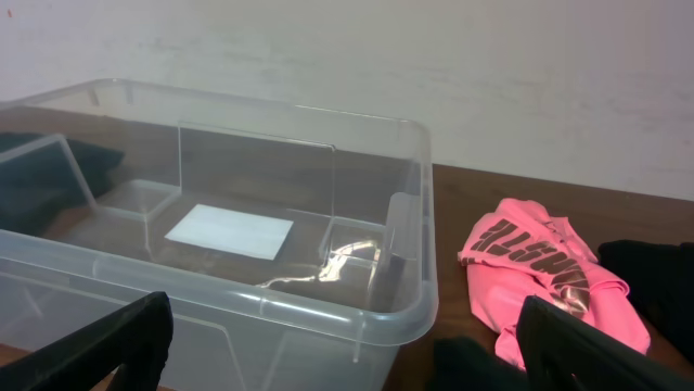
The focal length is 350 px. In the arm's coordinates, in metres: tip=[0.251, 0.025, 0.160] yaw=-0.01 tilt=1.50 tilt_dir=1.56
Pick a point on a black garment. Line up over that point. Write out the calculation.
Black garment: pixel (654, 266)
Where the gripper would land: below the picture
Offset right in the picture ~ 0.325 m
Offset up in the picture ~ 0.214 m
Picture right, in the arm's axes = (cos(yaw), sin(yaw)) = (cos(-0.01), sin(-0.01)) = (1.000, -0.010)
Picture up, in the arm's axes = (-sin(yaw), cos(yaw)) = (0.010, 1.000)
Move = offset right * picture right + offset up * picture up = 0.325 * (1.000, -0.010) + 0.214 * (0.010, 1.000) = (0.327, 0.211) m
New position = tip + move = (0.251, 0.025) + (0.327, 0.211) = (0.578, 0.236) m
Distance to move = sqrt(0.327**2 + 0.211**2) = 0.389 m
Lined up before moving (within 0.02 m)? 0.389 >= 0.02, so no
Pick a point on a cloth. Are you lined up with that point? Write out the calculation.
Cloth: pixel (526, 256)
Where the gripper would land: below the picture
Offset right in the picture ~ 0.179 m
Offset up in the picture ~ 0.199 m
Picture right, in the arm's axes = (cos(yaw), sin(yaw)) = (cos(-0.01), sin(-0.01)) = (1.000, -0.010)
Picture up, in the arm's axes = (-sin(yaw), cos(yaw)) = (0.010, 1.000)
Move = offset right * picture right + offset up * picture up = 0.179 * (1.000, -0.010) + 0.199 * (0.010, 1.000) = (0.181, 0.197) m
New position = tip + move = (0.251, 0.025) + (0.181, 0.197) = (0.432, 0.222) m
Distance to move = sqrt(0.181**2 + 0.197**2) = 0.268 m
Lined up (within 0.02 m)? 0.268 >= 0.02, so no
